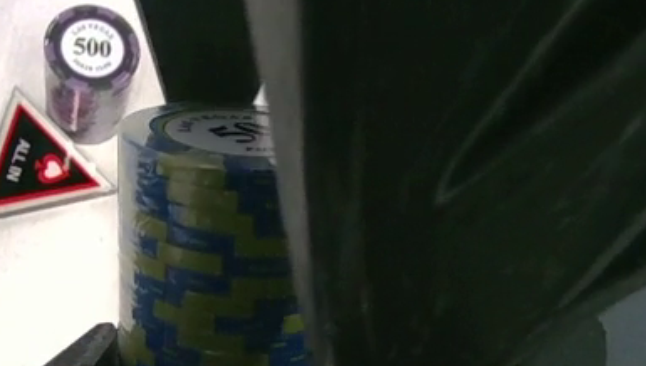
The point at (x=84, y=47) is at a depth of 305 mm.
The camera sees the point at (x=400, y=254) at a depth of 55 mm.
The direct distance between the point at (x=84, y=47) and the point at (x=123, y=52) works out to 16 mm.
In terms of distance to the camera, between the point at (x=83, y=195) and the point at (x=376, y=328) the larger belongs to the point at (x=83, y=195).
